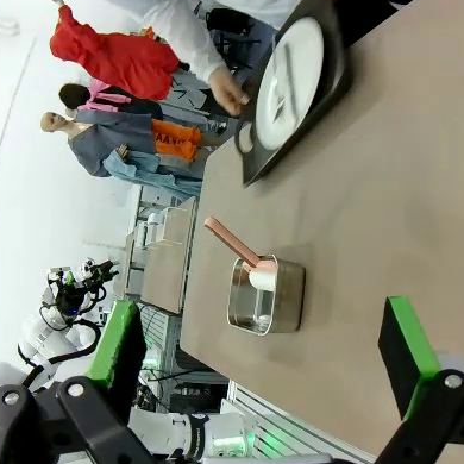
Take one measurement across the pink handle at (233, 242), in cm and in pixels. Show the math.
True size: about 10.8 cm
Opposite edges: (206, 219), (257, 264)
Size in the image = sqrt((257 - 206)^2 + (264 - 219)^2) = 68 px
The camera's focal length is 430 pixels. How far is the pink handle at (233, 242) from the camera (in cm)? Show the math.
Depth = focal length * true size / size in the image = 430 * 10.8 / 68 = 68.3 cm
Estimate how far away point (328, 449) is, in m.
0.717
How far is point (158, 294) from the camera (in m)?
2.478
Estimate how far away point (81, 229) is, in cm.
454.7
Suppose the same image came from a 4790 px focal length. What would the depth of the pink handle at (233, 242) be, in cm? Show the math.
Depth = focal length * true size / size in the image = 4790 * 10.8 / 68 = 760.8 cm
